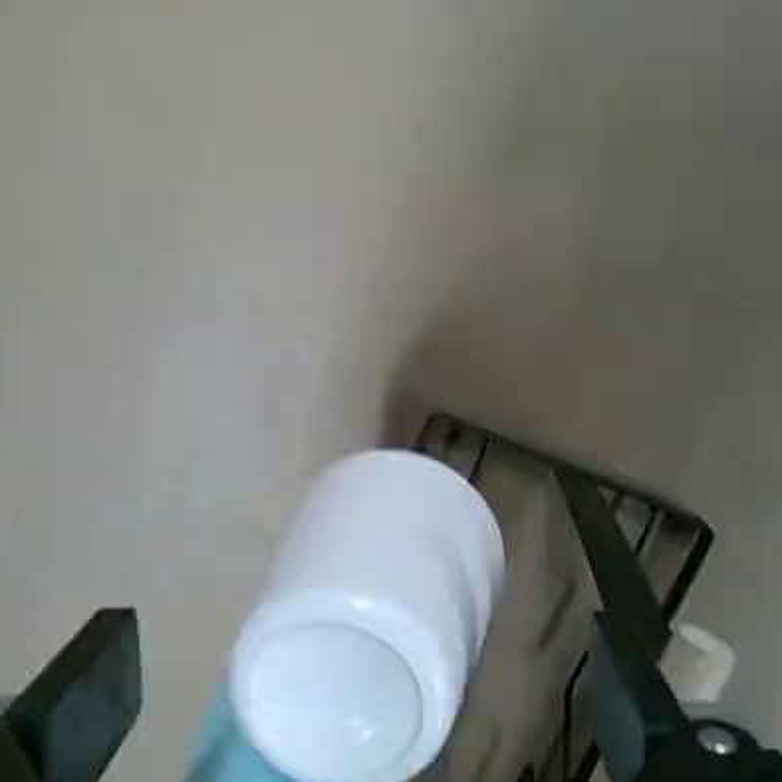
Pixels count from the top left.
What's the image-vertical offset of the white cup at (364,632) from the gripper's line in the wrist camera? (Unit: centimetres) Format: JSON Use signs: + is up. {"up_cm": -0.7}
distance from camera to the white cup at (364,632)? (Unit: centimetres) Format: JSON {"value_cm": 17.0}
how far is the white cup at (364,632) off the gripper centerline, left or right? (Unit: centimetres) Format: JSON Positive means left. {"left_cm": 0.2}
